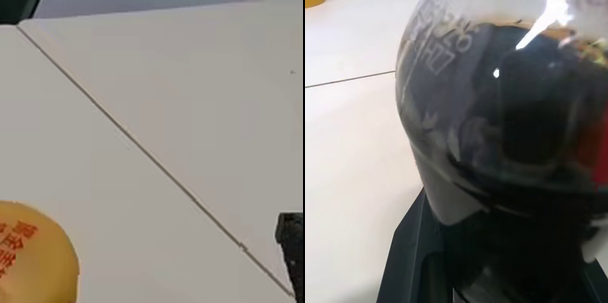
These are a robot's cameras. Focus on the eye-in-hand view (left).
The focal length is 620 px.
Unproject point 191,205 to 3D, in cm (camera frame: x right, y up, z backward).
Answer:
(2.3, -3.3, -38.0)

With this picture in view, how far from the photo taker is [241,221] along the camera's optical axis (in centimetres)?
37.6

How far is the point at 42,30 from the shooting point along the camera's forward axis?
57.6cm

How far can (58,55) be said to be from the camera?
0.53m

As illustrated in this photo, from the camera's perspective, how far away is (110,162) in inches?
15.86

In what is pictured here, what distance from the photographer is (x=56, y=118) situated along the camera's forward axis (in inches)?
17.37

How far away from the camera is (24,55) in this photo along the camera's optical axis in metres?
0.52

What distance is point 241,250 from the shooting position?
0.35 m

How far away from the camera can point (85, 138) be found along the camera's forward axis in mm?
425

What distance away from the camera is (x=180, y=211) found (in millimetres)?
373
